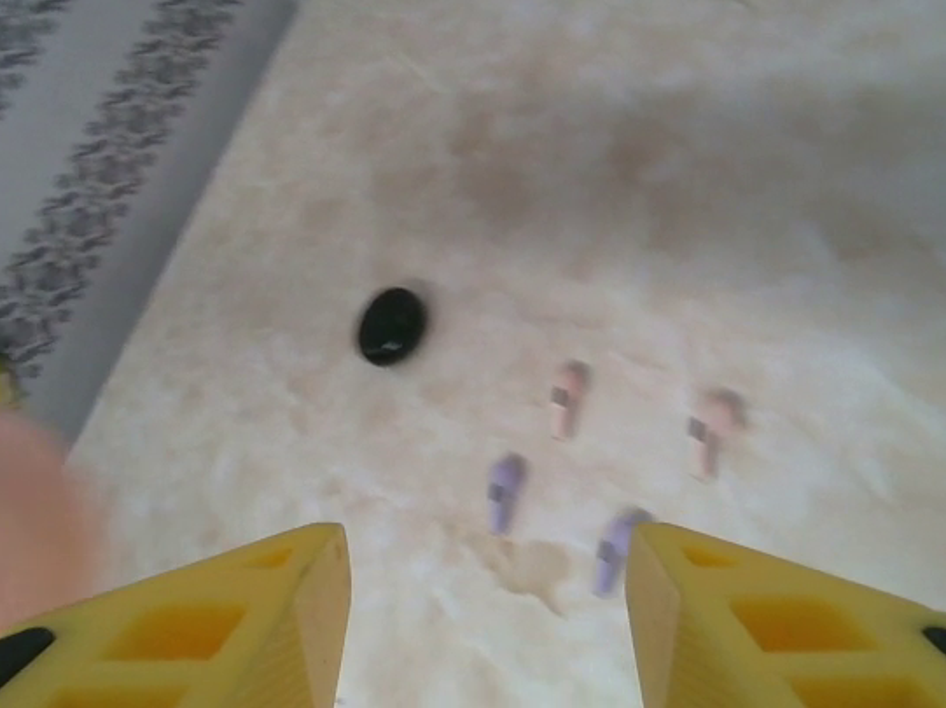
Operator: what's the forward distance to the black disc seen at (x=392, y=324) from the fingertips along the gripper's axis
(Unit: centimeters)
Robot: 28.6 cm.
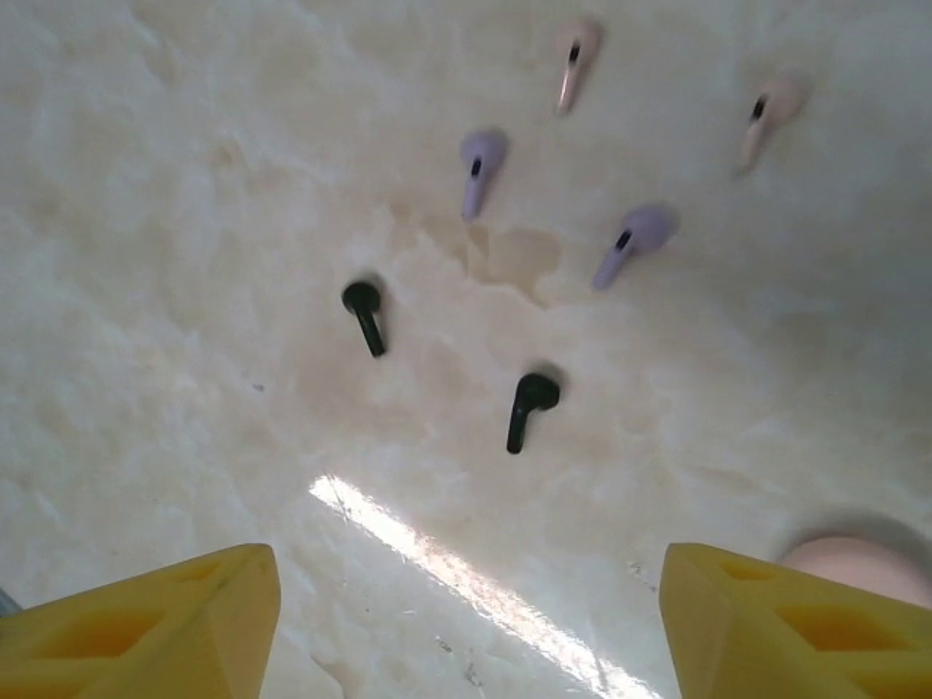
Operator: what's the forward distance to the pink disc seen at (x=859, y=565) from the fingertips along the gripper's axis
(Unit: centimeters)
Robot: 6.0 cm.
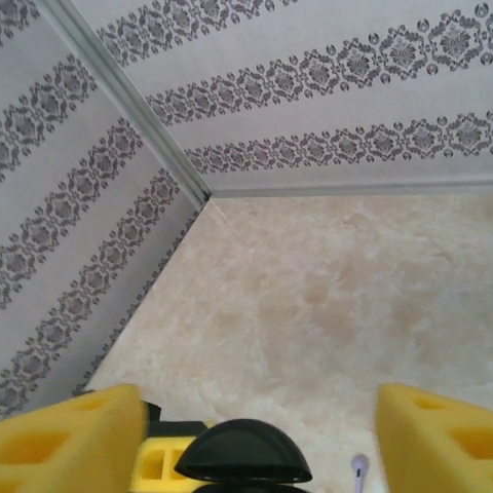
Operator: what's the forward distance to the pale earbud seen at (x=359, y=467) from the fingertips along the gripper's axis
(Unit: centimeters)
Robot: 20.5 cm.
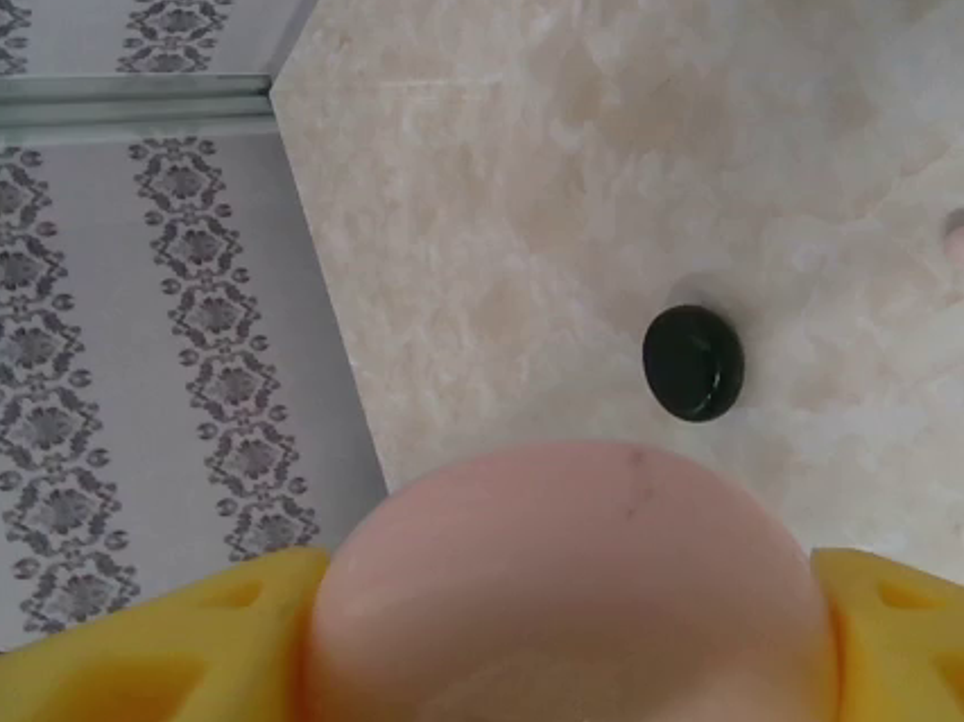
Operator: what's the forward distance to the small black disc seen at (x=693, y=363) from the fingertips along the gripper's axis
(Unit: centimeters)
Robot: 24.0 cm.
